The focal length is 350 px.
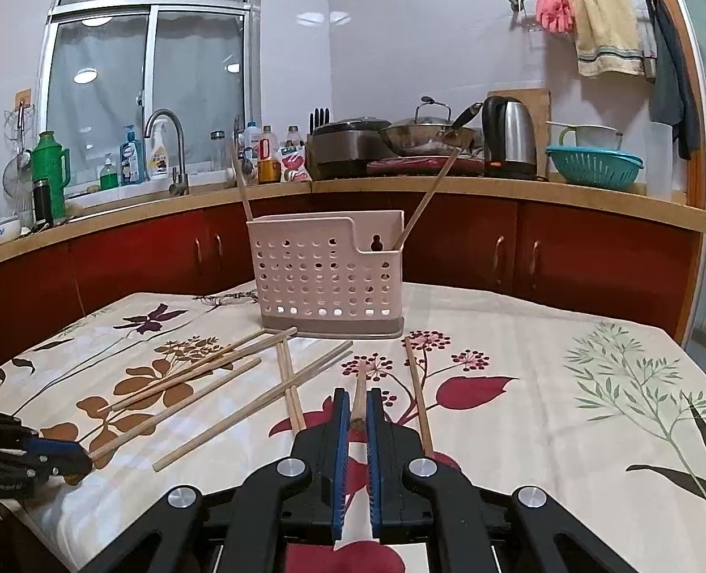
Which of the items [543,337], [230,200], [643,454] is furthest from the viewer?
[230,200]

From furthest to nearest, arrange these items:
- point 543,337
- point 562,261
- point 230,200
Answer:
point 230,200
point 562,261
point 543,337

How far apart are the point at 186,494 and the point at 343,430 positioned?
0.049 metres

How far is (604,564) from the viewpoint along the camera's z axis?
0.119 feet

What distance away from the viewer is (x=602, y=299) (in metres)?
0.554

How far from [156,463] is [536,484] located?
286 mm

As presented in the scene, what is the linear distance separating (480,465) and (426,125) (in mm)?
1000

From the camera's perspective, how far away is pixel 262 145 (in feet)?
4.627

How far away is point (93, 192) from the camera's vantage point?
1125 mm

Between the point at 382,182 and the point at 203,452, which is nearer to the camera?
the point at 203,452

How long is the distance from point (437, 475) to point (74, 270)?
3.225 ft

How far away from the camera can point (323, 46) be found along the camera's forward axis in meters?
1.658

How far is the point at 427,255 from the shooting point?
33.70 inches

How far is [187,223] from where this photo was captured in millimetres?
898

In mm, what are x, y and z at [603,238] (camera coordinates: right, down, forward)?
(464, -100, 526)

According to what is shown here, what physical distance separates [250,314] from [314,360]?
7.27 inches

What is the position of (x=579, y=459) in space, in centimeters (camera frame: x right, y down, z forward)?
(17.2, 12.7, 19.8)

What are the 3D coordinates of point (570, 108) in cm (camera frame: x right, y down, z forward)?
(73.7, -63.1, 91.7)

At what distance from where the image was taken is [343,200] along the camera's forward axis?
105.5 cm

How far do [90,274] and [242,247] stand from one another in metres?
0.468

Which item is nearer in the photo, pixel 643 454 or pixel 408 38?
pixel 643 454

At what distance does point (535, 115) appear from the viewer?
99.4 centimetres

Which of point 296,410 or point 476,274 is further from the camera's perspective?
point 476,274
